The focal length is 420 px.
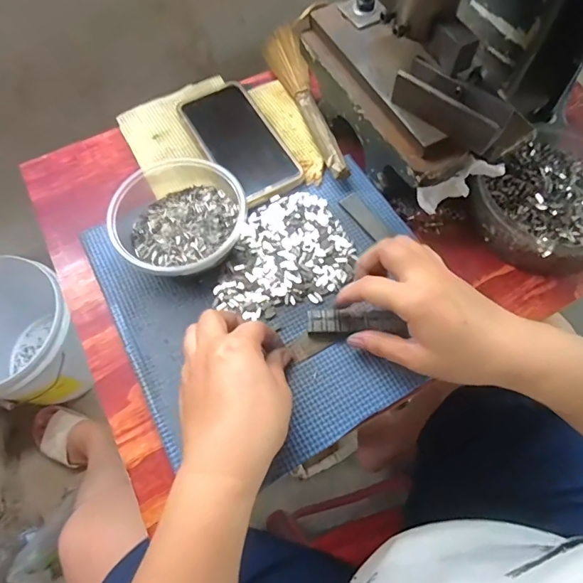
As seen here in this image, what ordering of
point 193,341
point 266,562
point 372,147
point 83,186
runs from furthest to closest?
1. point 266,562
2. point 83,186
3. point 372,147
4. point 193,341

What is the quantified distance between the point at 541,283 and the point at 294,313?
0.226m

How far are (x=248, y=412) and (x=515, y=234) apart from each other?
0.274m

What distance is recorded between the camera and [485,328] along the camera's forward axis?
283mm

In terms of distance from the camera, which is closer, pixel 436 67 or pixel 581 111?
pixel 436 67

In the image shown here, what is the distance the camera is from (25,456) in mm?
959

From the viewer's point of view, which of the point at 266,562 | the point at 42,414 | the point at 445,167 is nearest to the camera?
the point at 445,167

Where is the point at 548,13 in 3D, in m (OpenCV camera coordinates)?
(0.207, -0.223, 0.341)

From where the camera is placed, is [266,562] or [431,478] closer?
[266,562]

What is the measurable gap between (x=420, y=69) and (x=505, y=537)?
1.323 ft

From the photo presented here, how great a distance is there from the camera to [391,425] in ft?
2.667

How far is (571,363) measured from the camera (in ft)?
0.952

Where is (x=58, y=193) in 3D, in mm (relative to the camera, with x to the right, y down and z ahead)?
(-239, -100, 435)

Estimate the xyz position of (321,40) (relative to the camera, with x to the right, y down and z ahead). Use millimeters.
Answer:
(29, -244, 412)

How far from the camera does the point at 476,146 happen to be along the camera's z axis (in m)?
0.335

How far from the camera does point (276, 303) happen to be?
1.206 ft

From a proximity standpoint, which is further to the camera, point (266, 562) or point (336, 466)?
point (336, 466)

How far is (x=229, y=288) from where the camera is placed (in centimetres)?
37.0

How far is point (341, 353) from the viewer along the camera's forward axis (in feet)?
1.133

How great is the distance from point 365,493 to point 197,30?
0.935 m

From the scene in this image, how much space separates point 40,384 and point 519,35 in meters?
0.965

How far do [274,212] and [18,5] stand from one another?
437mm

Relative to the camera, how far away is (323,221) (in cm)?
39.7
